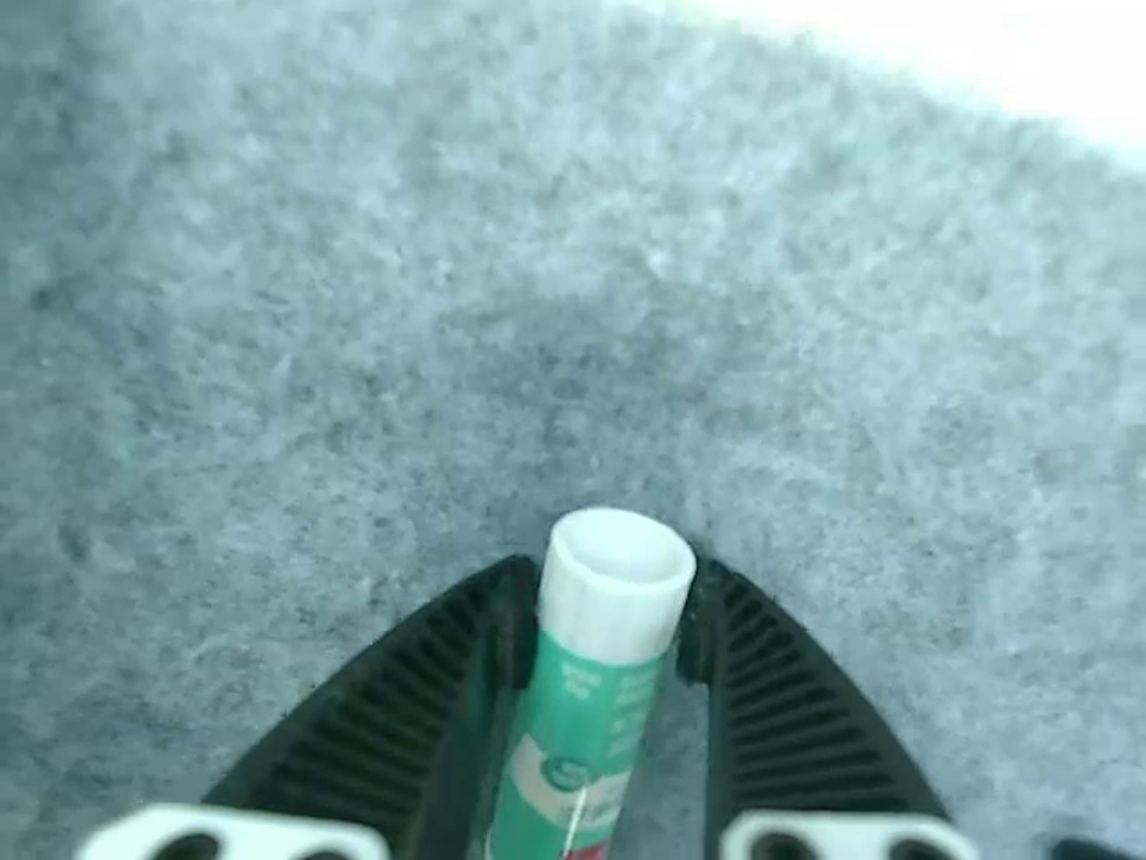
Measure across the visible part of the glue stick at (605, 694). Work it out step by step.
Physical span ≈ 1.7 cm
Opposite edges: (533, 680), (650, 704)
Apparent span = sqrt((650 - 533)^2 + (704 - 680)^2) = 119 px
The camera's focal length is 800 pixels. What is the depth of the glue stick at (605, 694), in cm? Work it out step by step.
Distance = focal length * physical span / apparent span = 800 * 1.7 / 119 = 11.4 cm
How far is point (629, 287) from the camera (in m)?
0.104
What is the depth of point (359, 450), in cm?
11.4
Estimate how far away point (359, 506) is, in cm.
11.8
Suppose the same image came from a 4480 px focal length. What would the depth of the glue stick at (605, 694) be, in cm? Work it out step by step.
Distance = focal length * physical span / apparent span = 4480 * 1.7 / 119 = 64.0 cm
